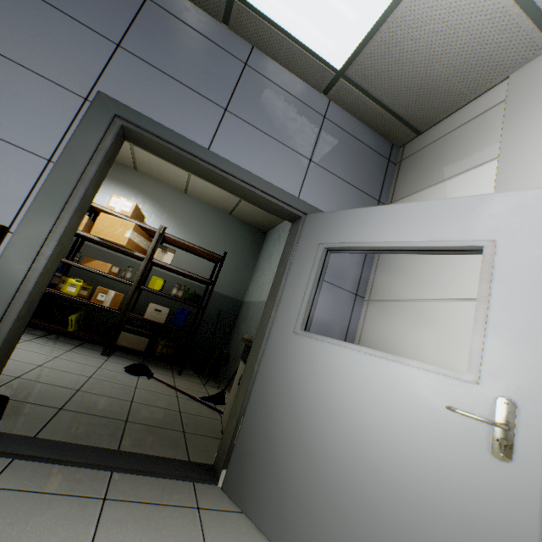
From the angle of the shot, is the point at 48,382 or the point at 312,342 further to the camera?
the point at 48,382

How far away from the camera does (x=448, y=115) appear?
2377 mm

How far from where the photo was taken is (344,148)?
258 cm

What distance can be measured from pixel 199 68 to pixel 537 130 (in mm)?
2331

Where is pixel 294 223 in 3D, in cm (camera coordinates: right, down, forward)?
(21, -42, 242)

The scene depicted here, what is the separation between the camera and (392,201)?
2641 mm

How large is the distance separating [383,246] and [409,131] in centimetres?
168

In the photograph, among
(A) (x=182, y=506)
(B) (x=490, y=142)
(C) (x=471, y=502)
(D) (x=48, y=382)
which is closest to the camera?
(C) (x=471, y=502)

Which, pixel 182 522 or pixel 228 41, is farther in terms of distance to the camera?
pixel 228 41

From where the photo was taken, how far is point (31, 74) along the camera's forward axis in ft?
5.55

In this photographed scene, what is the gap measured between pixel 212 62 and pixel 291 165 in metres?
1.01

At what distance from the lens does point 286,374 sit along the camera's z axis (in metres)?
1.75

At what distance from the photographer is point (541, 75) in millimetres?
1729

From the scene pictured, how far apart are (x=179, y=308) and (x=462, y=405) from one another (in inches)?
179

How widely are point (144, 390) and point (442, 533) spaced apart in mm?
3093

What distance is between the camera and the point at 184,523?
4.59 ft

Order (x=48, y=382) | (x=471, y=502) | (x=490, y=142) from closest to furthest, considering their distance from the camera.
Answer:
(x=471, y=502)
(x=490, y=142)
(x=48, y=382)

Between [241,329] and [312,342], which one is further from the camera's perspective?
[241,329]

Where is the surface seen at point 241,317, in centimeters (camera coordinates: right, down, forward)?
(-60, 95, 556)

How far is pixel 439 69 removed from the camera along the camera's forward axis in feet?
6.73

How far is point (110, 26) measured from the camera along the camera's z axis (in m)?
1.90

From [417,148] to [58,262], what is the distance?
10.3 feet

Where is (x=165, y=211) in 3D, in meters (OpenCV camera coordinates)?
(-2.14, -1.21, 5.50)
